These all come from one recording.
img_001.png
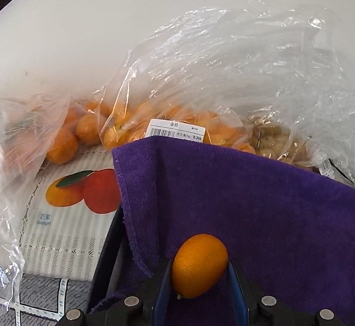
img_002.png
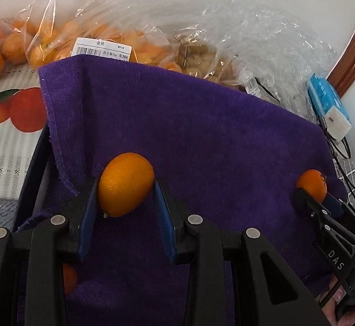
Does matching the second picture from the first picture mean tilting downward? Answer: Yes.
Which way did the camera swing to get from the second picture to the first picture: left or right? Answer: Left.
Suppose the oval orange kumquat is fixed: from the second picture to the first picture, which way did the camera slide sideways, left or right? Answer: Left.
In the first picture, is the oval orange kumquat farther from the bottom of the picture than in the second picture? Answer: No.
